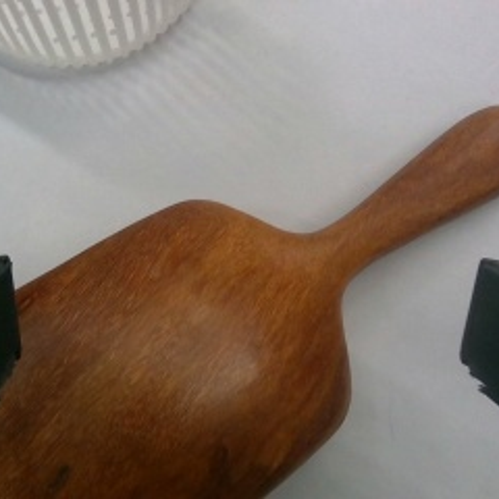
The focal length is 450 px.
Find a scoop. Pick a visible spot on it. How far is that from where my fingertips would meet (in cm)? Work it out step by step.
Where the fingertips would meet: at (232, 275), depth ≈ 11.2 cm
Scoop: at (204, 344), depth ≈ 11.8 cm
Ahead = object depth - fingertip depth = 11.8 - 11.2 = 0.6 cm
Right of the fingertips ≈ -0.7 cm
Down from the fingertips ≈ 1.8 cm
Total distance = √(ahead² + right² + down²) = √(0.6² + (-0.7)² + 1.8²) = 2.0 cm
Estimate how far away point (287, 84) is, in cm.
18.7
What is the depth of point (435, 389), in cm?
15.3
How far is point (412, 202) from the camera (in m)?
0.15
